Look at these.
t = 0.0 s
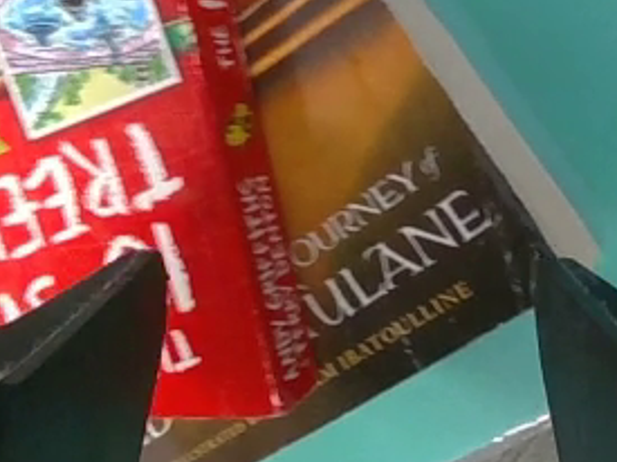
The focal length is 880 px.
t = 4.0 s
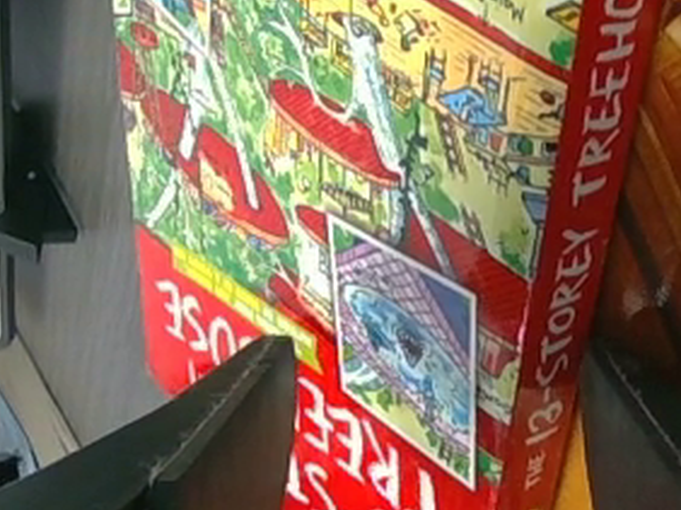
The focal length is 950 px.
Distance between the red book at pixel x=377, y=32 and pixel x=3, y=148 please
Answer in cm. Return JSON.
{"result_cm": 25.8}
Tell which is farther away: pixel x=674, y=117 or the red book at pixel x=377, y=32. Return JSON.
{"result": "red book at pixel x=377, y=32"}
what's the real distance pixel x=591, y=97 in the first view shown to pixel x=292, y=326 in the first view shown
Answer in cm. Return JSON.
{"result_cm": 6.9}
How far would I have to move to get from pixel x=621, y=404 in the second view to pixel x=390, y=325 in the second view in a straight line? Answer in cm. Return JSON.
{"result_cm": 5.7}
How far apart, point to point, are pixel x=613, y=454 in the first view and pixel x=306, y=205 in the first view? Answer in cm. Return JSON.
{"result_cm": 7.8}
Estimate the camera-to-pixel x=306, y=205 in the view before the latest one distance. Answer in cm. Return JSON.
{"result_cm": 16.5}
